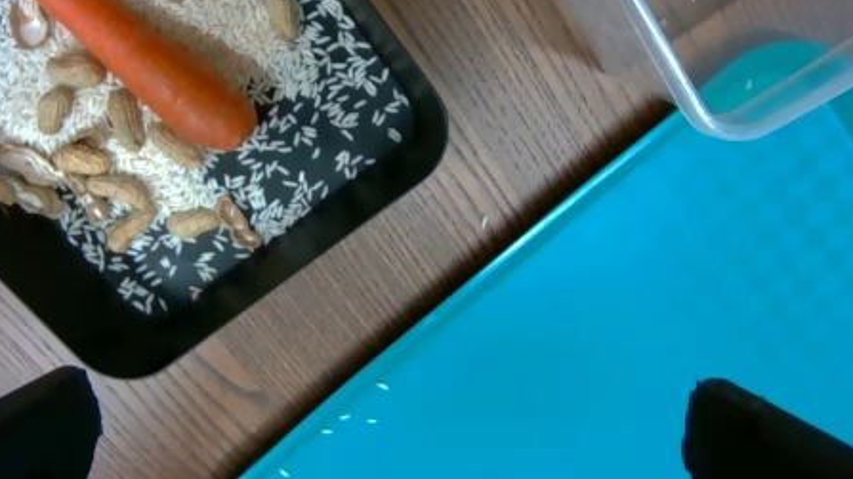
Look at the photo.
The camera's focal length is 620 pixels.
[request] How far apart are the jaw tips and the teal tray located at (x=769, y=264)?
[reply] 287mm
[request] How far apart are the jaw tips and the carrot located at (x=165, y=73)?
[reply] 192mm
[request] How far apart are the jaw tips and the black tray located at (x=126, y=342)?
[reply] 228mm
